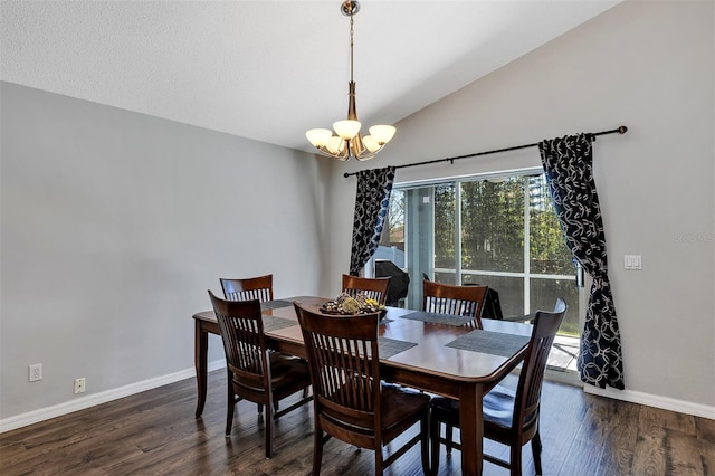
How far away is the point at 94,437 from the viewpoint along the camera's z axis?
253cm

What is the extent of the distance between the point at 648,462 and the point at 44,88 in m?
4.69

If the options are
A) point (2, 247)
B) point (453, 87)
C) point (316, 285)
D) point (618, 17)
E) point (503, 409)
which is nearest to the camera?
point (503, 409)

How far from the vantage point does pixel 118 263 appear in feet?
10.4

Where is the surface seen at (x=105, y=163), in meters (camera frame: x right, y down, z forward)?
(-2.07, -0.61, 3.11)

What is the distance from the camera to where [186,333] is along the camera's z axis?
143 inches

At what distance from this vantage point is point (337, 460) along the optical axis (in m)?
2.26

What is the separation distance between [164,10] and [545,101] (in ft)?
10.2

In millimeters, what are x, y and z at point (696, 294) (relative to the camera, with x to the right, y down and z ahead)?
(2508, 417, 2805)

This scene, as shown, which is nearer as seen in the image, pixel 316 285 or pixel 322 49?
pixel 322 49

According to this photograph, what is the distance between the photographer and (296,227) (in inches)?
188

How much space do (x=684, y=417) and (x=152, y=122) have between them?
4.88 metres

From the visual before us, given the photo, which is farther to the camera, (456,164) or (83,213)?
(456,164)

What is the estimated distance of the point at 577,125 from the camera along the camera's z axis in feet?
10.8

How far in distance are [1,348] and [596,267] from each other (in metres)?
4.47

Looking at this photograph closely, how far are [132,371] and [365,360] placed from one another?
101 inches

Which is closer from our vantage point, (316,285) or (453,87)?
(453,87)

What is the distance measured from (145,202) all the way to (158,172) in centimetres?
30

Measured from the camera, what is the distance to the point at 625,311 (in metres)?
3.08

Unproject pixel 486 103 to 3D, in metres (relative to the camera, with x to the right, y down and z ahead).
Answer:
(1.29, -1.35, 3.80)

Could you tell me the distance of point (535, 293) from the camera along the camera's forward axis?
369cm

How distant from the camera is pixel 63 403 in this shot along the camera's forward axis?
2855 mm

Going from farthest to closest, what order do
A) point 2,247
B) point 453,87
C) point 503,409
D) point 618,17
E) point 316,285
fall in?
point 316,285
point 453,87
point 618,17
point 2,247
point 503,409
